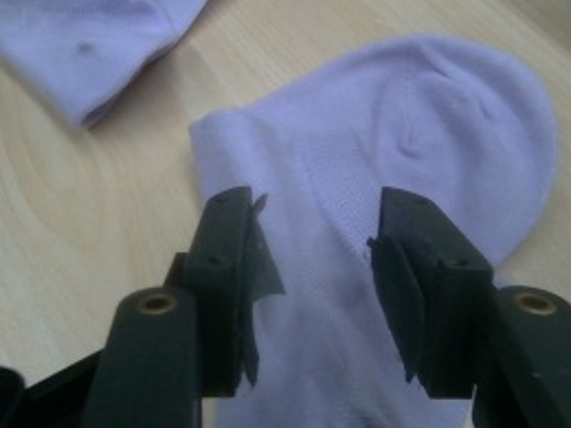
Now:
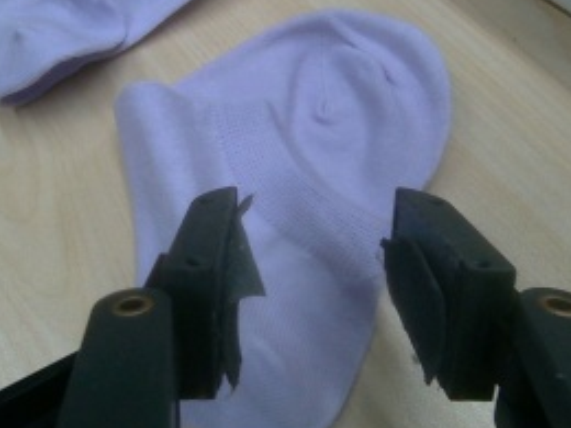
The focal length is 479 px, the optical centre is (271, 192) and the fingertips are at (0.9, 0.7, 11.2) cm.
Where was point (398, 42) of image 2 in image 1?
[496, 74]
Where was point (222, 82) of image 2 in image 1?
[302, 107]
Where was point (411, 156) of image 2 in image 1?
[513, 200]
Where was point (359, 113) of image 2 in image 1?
[450, 147]
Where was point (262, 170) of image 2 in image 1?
[353, 207]
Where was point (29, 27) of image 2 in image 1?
[93, 36]
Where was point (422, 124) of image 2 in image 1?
[523, 164]
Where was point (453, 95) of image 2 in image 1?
[557, 134]
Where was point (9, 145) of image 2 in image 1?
[71, 165]
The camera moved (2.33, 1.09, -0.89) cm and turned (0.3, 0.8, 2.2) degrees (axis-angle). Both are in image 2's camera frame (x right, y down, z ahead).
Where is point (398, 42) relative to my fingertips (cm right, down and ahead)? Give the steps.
In image 1: (496, 74)
Lens distortion: small
Corrected for the turn = (496, 74) rotated by (-0.3, -0.8, -2.2) degrees = (483, 69)
Disparity in x = 483 - 398 = 85 px
Pixels from centre = 483 - 271 = 212 px
Depth = (focal length · move right - pixels from centre · move ahead) / disparity = (479 · 2.33 - 212 · (-0.89)) / 85 = (1116.07 - (-188.68)) / 85 = 1304.75 / 85 = 15.3 cm
Right of the camera = (x - centre x) · depth / focal length = (398 - 271) · 15.3 / 479 = 4.1 cm
Down from the camera = (y - centre y) · depth / focal length = (42 - 192) · 15.3 / 479 = -4.8 cm
From the fingertips = (right, down, depth) - fingertips = (4.1, -4.8, 15.3) - (0.9, 0.7, 11.2) = (3.2, -5.5, 4.1) cm
Would the fingertips close on that exact spot? no
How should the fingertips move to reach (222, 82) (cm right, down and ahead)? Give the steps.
In image 1: (302, 107)
Lens distortion: small
Corrected for the turn = (302, 107) rotated by (-0.3, -0.8, -2.2) degrees = (292, 109)
Disparity in x = 292 - 222 = 70 px
Pixels from centre = 292 - 271 = 21 px
Depth = (focal length · move right - pixels from centre · move ahead) / disparity = (479 · 2.33 - 21 · (-0.89)) / 70 = (1116.07 - (-18.69)) / 70 = 1134.76 / 70 = 16.2 cm
Right of the camera = (x - centre x) · depth / focal length = (222 - 271) · 16.2 / 479 = -1.7 cm
Down from the camera = (y - centre y) · depth / focal length = (82 - 192) · 16.2 / 479 = -3.7 cm
From the fingertips = (right, down, depth) - fingertips = (-1.7, -3.7, 16.2) - (0.9, 0.7, 11.2) = (-2.6, -4.4, 5.0) cm
Would the fingertips close on that exact spot? no
